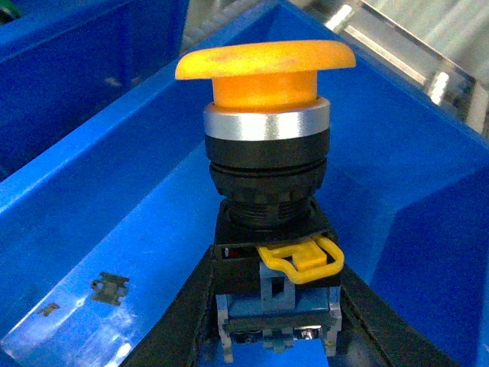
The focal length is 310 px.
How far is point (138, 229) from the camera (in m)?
0.33
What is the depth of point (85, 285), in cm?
28.1
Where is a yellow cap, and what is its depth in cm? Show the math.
Location: (269, 76)
Edges: (264, 43), (267, 110)
Apparent size = sqrt((267 - 264)^2 + (110 - 43)^2) = 67 px
Real size ≈ 1.3 cm
Depth = focal length * real size / apparent size = 310 * 1.3 / 67 = 6.0 cm
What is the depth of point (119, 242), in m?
0.31
